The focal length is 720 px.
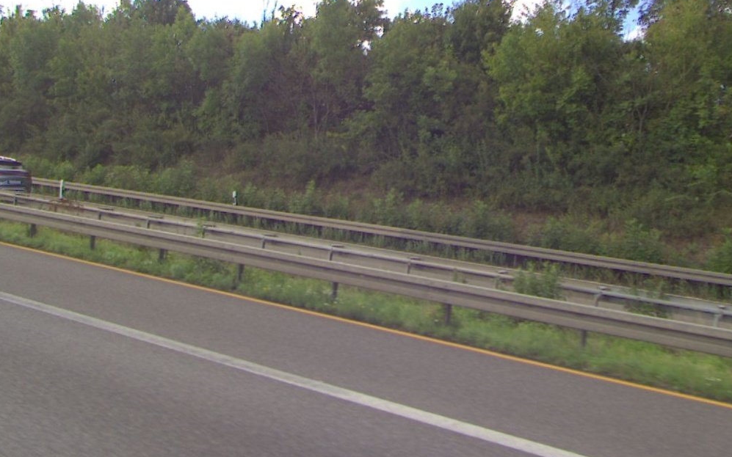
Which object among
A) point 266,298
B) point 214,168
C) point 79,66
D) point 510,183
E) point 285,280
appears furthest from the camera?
point 79,66

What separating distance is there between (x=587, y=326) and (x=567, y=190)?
1706cm

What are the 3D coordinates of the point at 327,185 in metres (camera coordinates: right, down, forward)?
(-1.61, -1.73, 30.66)

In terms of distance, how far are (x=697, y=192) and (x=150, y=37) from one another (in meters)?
28.6

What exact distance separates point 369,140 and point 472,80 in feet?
16.0

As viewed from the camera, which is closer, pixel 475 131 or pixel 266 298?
pixel 266 298

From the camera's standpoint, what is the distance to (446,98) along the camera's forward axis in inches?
1170

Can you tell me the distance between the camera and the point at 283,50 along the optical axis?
120 ft

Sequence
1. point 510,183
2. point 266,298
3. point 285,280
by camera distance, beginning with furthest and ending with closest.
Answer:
point 510,183, point 285,280, point 266,298

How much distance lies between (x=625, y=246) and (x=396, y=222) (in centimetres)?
792

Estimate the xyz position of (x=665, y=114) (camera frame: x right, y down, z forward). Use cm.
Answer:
(1054, -387, 2541)

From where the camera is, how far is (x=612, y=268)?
2264 centimetres

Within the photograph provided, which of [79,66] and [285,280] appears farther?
[79,66]

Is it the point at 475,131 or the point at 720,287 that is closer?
the point at 720,287

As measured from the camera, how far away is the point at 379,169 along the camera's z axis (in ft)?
100

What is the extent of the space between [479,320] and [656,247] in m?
12.8

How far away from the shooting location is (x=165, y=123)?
126ft

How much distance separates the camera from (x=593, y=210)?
2512 centimetres

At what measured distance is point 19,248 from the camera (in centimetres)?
1457

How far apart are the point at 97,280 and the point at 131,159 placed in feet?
88.9

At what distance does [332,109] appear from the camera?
1257 inches

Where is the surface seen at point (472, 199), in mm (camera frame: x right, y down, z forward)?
(3978, -1028, 27105)

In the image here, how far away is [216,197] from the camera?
102 feet
